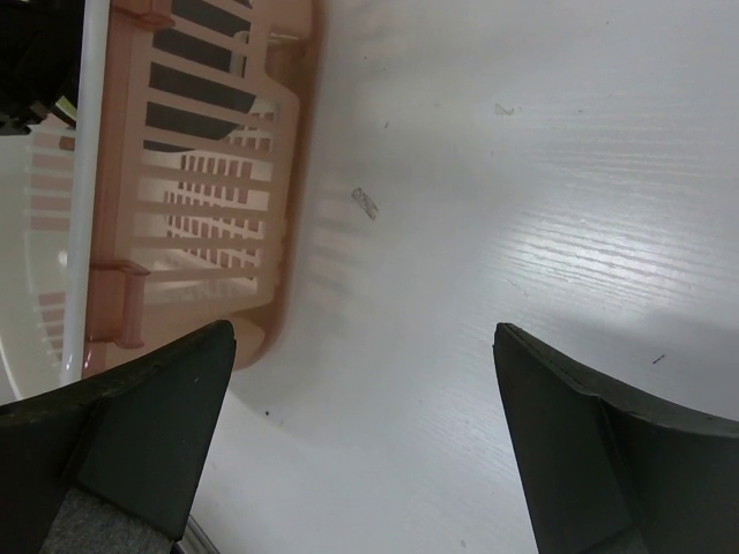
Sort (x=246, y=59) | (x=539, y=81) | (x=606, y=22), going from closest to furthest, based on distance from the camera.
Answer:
(x=606, y=22)
(x=539, y=81)
(x=246, y=59)

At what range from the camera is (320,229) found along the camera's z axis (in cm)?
35.8

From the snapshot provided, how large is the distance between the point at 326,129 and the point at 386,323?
15.9cm

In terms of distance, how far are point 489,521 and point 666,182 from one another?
0.20 metres

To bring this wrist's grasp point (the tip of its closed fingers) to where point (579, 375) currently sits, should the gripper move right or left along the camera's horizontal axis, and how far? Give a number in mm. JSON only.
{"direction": "right", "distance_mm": 48}

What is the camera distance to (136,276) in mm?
253

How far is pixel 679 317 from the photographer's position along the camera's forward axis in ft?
0.64

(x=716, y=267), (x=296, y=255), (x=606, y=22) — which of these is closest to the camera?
(x=716, y=267)

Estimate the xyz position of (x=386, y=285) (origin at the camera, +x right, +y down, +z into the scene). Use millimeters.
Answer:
(4, 8, 311)

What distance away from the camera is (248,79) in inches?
12.05

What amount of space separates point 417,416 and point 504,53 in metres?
0.22

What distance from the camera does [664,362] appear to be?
0.653 feet

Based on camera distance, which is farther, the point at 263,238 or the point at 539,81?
the point at 263,238

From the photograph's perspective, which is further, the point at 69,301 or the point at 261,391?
the point at 261,391

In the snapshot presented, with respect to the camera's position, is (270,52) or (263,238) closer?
(270,52)

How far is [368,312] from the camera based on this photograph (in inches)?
12.64

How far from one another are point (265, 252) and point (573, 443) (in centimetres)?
29.8

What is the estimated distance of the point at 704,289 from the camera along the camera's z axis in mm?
189

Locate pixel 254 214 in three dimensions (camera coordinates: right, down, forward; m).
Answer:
(-0.093, -0.044, 0.336)

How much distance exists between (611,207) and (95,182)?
0.26 metres

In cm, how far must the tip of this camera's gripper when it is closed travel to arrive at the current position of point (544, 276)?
12.8

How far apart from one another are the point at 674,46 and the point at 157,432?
244 mm

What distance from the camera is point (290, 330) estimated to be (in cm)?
38.4

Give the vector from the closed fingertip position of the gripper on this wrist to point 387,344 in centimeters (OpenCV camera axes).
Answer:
(1.1, 2.9, 16.1)

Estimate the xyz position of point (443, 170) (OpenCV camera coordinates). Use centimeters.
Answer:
(4.0, -6.4, 27.9)

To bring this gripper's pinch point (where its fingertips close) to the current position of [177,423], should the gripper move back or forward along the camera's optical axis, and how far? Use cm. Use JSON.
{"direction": "back", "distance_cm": 4.1}

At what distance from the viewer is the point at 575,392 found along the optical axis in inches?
3.41
